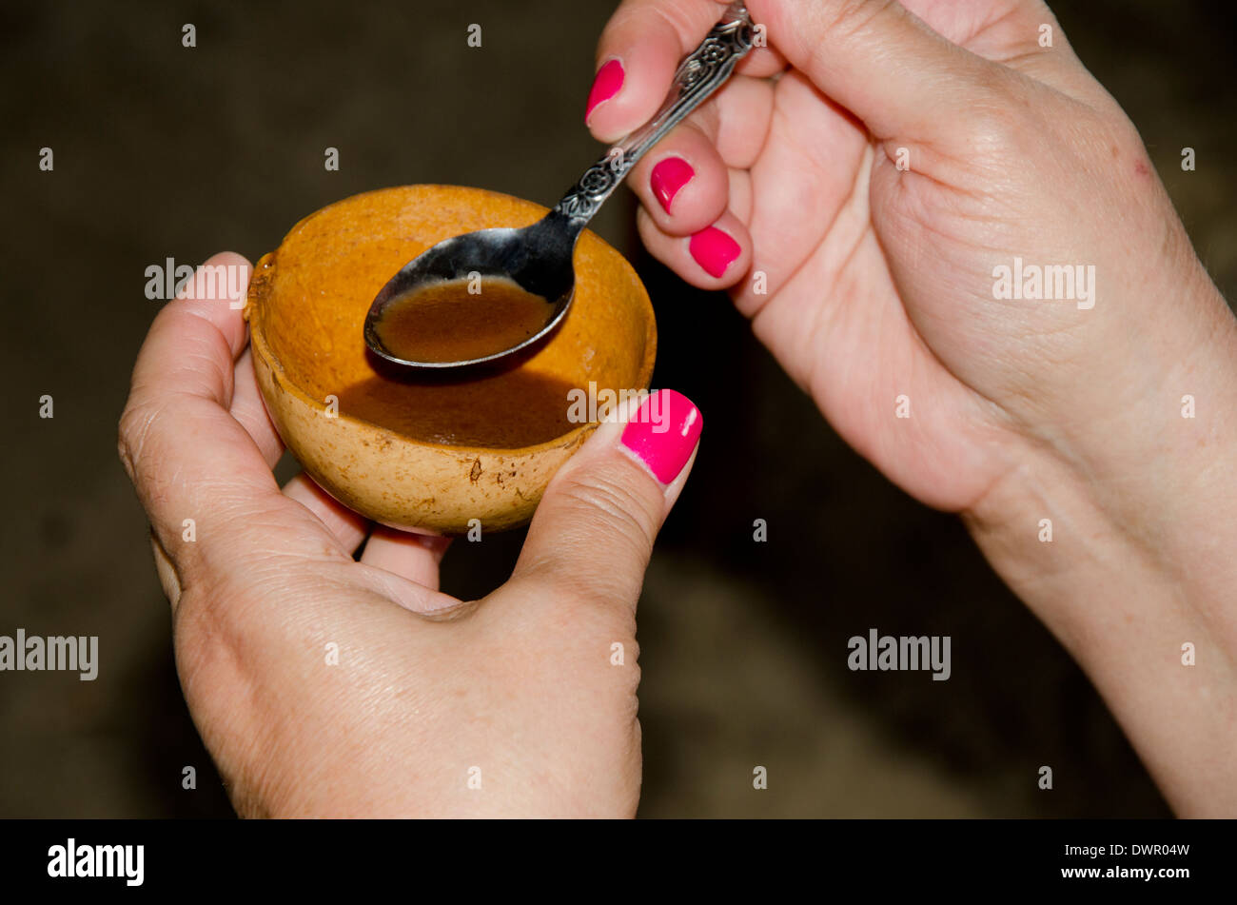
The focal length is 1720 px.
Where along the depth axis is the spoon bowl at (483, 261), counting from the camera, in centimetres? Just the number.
33.6

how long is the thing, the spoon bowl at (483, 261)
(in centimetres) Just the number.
4.3

